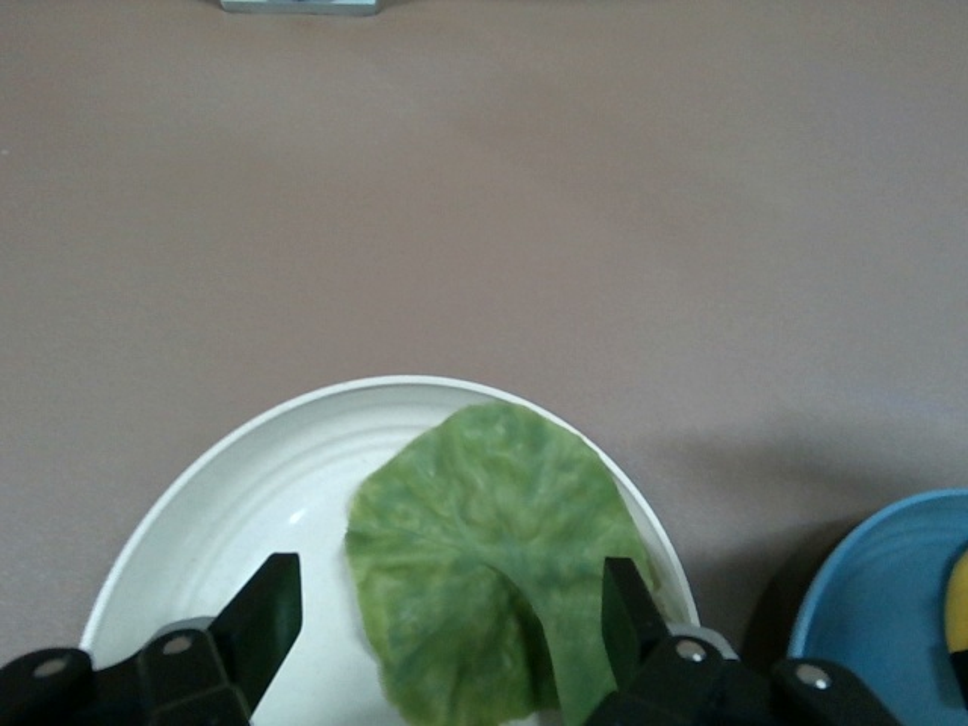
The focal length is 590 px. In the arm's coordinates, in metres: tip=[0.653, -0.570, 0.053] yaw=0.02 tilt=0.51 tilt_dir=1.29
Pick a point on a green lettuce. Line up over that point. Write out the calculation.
Green lettuce: pixel (481, 533)
Going straight down, the gripper lands at: (439, 596)
Error right in the picture ≈ 0.015 m
Error up in the picture ≈ 0.021 m
Picture right, in the arm's axes = (cos(yaw), sin(yaw)) = (cos(0.02), sin(0.02)) = (1.000, 0.020)
Picture up, in the arm's axes = (-sin(yaw), cos(yaw)) = (-0.020, 1.000)
Move = error right · picture right + error up · picture up = 0.015 · (1.000, 0.020) + 0.021 · (-0.020, 1.000) = (0.015, 0.021) m
New position = tip + move = (0.653, -0.570) + (0.015, 0.021) = (0.668, -0.549) m
Length of the move = √(0.015² + 0.021²) = 0.026 m
Lined up already (within 0.02 m)? 0.026 ≥ 0.02, so no
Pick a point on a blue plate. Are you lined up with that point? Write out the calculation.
Blue plate: pixel (871, 611)
Going straight down, the gripper lands at: (439, 596)
Error right in the picture ≈ 0.171 m
Error up in the picture ≈ -0.008 m
Picture right, in the arm's axes = (cos(yaw), sin(yaw)) = (cos(0.02), sin(0.02)) = (1.000, 0.020)
Picture up, in the arm's axes = (-sin(yaw), cos(yaw)) = (-0.020, 1.000)
Move = error right · picture right + error up · picture up = 0.171 · (1.000, 0.020) + (-0.008) · (-0.020, 1.000) = (0.171, -0.005) m
New position = tip + move = (0.653, -0.570) + (0.171, -0.005) = (0.824, -0.575) m
Length of the move = √(0.171² + (-0.005)²) = 0.171 m
Lined up (within 0.02 m)? 0.171 ≥ 0.02, so no
